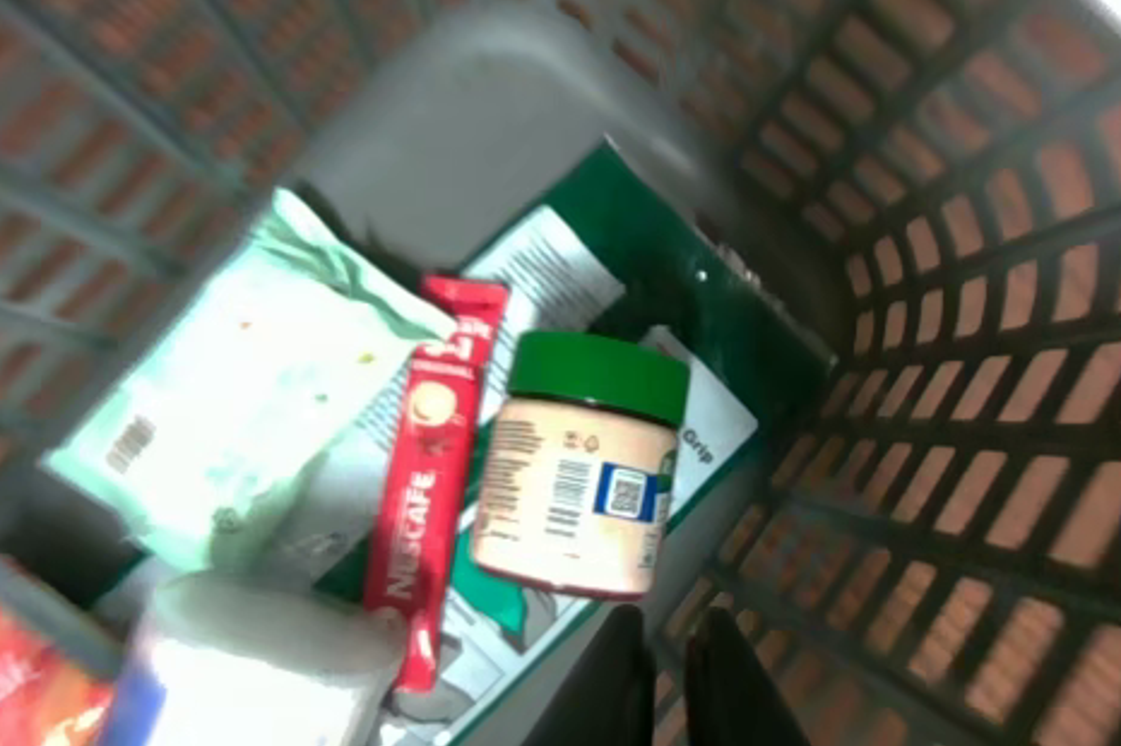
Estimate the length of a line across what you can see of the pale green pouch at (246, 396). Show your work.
Real span ≈ 12.9 cm
Opposite edges: (131, 529), (365, 260)
Apparent span = √((365 - 131)² + (529 - 260)²) = 357 px
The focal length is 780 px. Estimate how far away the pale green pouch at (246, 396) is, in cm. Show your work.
Depth = focal length × real span / apparent span = 780 × 12.9 / 357 = 28.2 cm
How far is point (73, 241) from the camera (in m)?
0.236
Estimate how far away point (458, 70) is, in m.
0.333
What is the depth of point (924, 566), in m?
0.207
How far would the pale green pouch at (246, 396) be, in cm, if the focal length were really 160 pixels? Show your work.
Depth = focal length × real span / apparent span = 160 × 12.9 / 357 = 5.8 cm
